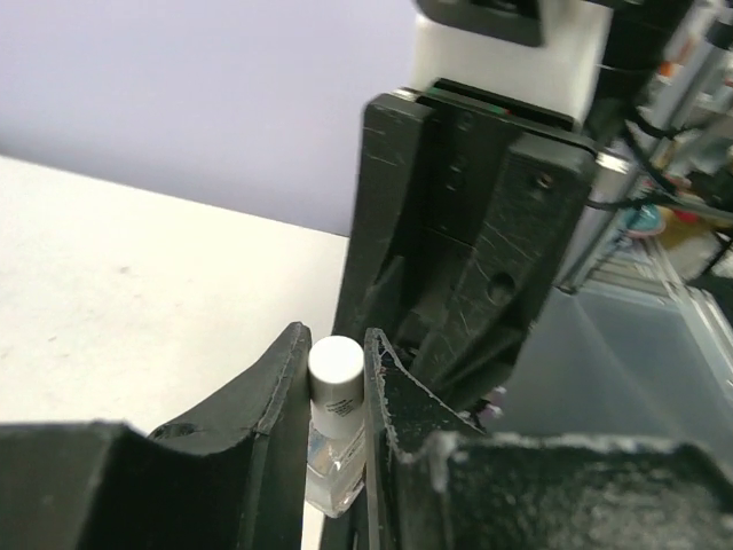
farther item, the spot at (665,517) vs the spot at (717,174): spot at (717,174)
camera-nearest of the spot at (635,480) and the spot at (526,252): spot at (635,480)
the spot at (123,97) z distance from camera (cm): 74
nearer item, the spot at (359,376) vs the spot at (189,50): spot at (359,376)
